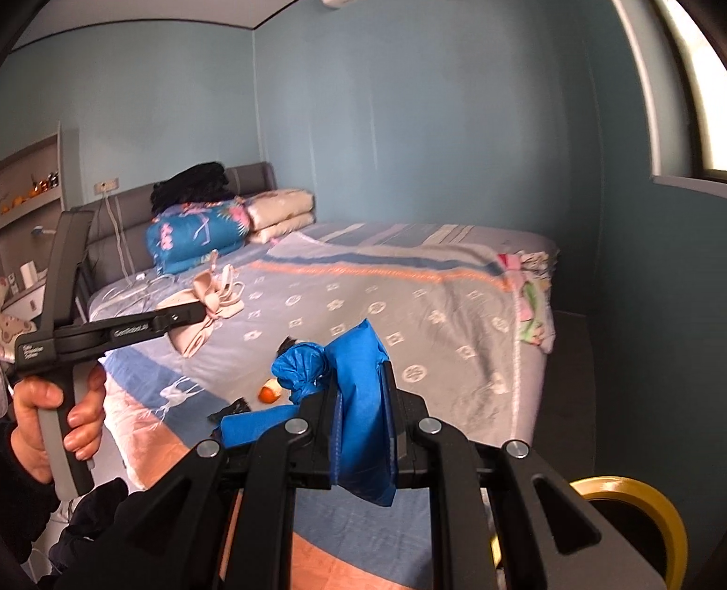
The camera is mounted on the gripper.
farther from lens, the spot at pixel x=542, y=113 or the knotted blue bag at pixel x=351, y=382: spot at pixel x=542, y=113
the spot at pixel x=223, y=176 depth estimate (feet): 5.4
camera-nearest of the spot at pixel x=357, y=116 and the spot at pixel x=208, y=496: spot at pixel x=208, y=496
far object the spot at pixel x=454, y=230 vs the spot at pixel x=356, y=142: spot at pixel x=356, y=142
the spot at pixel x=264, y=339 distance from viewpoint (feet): 2.3
